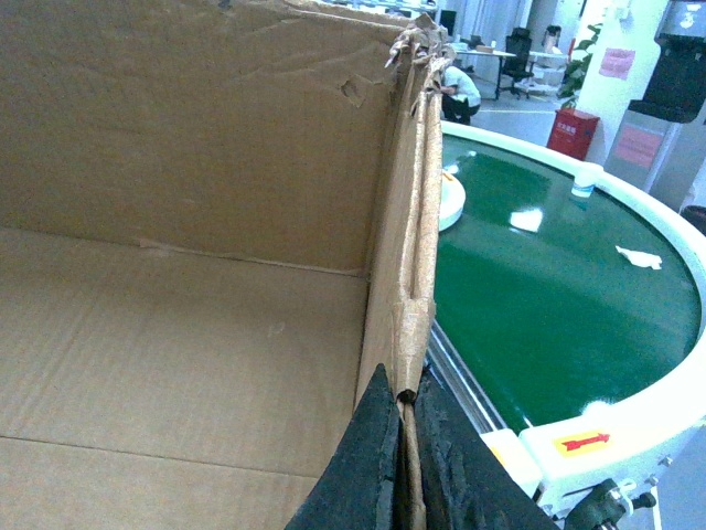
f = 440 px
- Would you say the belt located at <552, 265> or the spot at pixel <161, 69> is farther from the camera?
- The belt located at <552, 265>
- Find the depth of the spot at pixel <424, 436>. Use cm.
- 7.7 centimetres
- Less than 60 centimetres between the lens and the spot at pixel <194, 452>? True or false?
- True
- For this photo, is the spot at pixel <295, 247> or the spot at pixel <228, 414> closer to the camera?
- The spot at pixel <228, 414>
